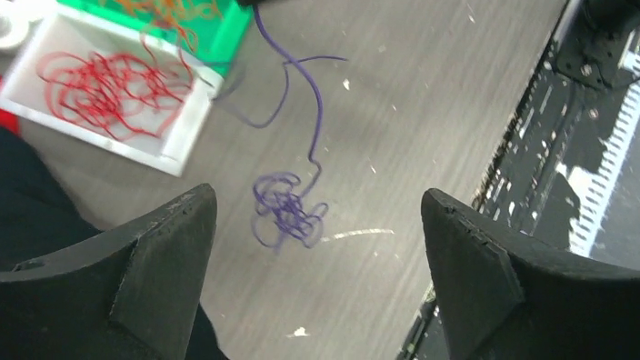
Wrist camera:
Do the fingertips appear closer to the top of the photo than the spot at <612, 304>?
Yes.

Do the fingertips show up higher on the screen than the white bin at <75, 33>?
No.

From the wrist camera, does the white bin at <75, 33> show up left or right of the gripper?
Confirmed: left.

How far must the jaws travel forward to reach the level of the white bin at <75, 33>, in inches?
11.1 in forward.

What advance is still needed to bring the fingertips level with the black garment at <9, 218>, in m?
Roughly 0.090 m ahead of the tips.

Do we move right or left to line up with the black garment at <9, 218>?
Should be left.

